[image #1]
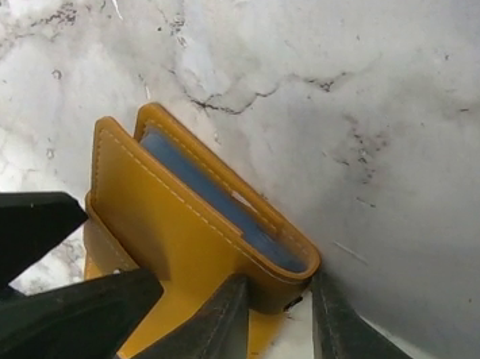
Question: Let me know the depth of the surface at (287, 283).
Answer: Roughly 138 millimetres from the viewpoint.

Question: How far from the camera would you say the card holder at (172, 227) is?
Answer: 157 millimetres or so.

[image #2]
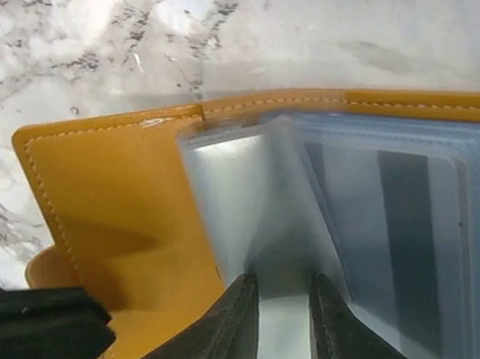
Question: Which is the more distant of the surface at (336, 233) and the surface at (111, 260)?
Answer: The more distant is the surface at (111, 260).

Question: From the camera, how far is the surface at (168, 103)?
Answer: I'd estimate 183 millimetres.

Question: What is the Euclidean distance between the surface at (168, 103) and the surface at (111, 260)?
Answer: Estimated: 55 millimetres.

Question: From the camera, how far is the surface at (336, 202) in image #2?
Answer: 132 millimetres.

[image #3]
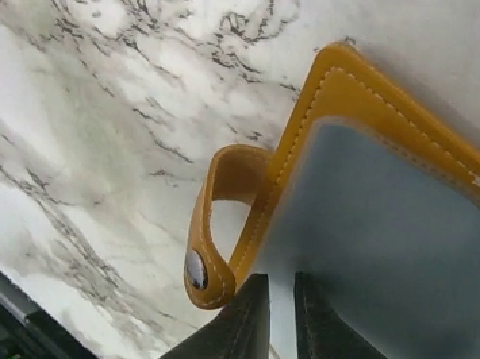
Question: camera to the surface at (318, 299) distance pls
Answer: Roughly 116 millimetres from the viewpoint.

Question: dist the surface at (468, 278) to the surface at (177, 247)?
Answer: It's about 114 millimetres.

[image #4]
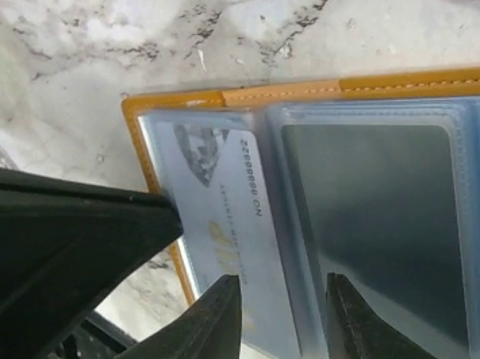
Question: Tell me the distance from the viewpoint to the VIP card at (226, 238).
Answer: 186 millimetres.

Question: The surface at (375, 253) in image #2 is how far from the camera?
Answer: About 129 millimetres.

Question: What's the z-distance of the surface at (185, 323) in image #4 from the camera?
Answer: That's 105 millimetres.

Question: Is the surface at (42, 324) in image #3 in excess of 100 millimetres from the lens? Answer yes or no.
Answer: Yes.

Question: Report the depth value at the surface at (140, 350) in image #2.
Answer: It's 190 millimetres away.

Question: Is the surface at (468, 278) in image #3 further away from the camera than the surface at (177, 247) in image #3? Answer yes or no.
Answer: No.

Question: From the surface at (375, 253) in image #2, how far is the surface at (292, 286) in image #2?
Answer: About 30 millimetres, straight-line.

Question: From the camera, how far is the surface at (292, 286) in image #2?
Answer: Approximately 149 millimetres.

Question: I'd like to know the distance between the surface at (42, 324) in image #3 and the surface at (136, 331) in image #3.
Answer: Roughly 129 millimetres.

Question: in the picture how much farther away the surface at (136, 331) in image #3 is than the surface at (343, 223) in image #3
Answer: Depth difference is 123 millimetres.

